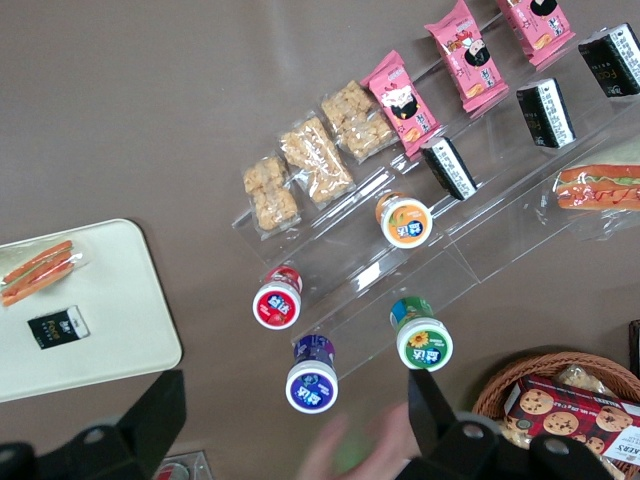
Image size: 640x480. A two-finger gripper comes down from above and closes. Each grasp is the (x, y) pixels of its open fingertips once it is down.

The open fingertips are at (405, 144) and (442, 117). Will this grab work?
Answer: No

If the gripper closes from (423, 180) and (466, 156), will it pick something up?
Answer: Yes

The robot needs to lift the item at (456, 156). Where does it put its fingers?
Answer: [[426, 180], [464, 156]]

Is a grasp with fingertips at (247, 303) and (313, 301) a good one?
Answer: Yes

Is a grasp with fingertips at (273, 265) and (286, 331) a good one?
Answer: No

